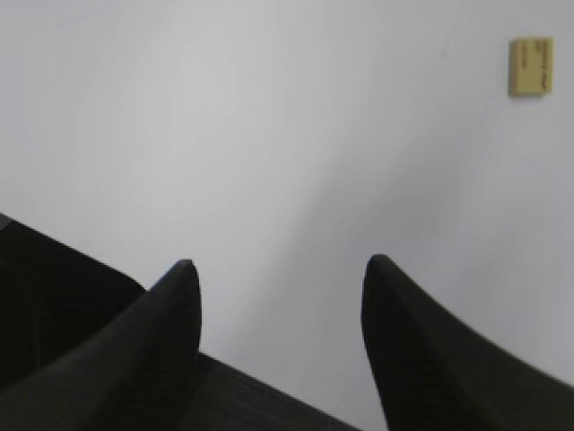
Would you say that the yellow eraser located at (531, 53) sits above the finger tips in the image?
yes
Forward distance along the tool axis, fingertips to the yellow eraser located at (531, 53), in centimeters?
16.2
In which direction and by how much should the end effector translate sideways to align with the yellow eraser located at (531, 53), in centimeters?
14.4 to the right
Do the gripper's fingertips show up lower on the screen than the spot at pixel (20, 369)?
no
